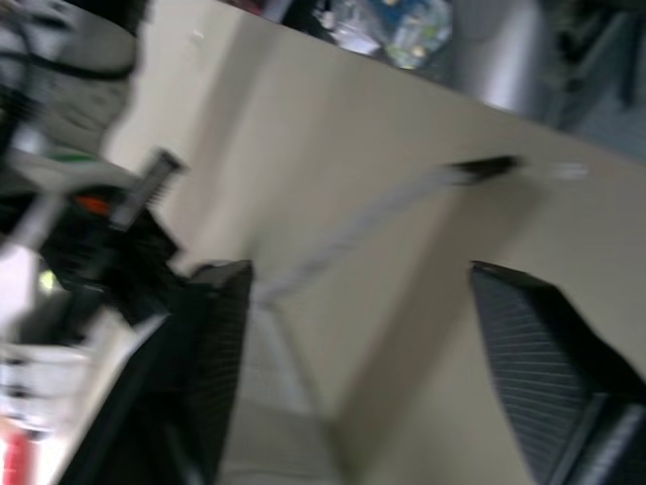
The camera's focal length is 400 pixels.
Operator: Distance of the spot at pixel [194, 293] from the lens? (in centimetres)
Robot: 7.4 centimetres
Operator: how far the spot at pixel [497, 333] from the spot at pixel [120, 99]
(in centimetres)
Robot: 27.4 centimetres
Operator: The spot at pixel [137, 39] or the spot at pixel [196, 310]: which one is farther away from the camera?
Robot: The spot at pixel [137, 39]
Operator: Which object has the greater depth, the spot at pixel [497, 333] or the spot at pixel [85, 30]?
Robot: The spot at pixel [85, 30]
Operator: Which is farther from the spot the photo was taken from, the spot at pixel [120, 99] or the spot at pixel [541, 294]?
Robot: The spot at pixel [120, 99]
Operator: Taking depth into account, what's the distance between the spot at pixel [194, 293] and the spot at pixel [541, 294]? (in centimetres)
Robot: 6.3 centimetres
